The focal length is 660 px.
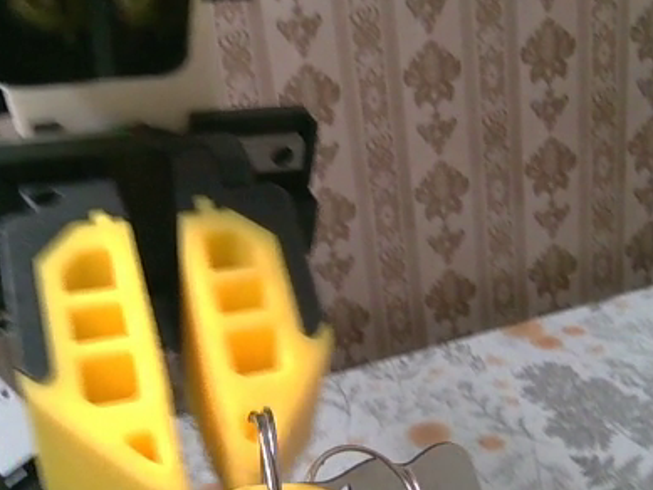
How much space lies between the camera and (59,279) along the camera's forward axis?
12.7 cm

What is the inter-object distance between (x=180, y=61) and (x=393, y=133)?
2.039ft

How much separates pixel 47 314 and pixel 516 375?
62.5cm

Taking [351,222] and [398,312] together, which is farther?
[398,312]

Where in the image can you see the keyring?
(266, 453)

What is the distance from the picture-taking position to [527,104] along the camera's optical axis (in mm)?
787

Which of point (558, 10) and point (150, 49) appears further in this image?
point (558, 10)

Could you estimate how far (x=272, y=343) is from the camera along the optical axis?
0.134 metres

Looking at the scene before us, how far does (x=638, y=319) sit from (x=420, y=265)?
24.6 cm

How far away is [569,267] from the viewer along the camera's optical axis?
2.861 feet

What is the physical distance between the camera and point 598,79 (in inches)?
31.64

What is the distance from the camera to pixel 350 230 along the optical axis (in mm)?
768

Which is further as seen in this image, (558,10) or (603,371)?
(558,10)

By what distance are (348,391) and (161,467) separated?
0.594 meters

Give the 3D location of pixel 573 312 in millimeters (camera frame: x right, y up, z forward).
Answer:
(286, -80, 787)

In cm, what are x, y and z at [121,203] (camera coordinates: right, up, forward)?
(-4.7, 0.9, 14.6)

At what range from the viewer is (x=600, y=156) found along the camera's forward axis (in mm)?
836

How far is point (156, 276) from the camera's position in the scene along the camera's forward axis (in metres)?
0.172
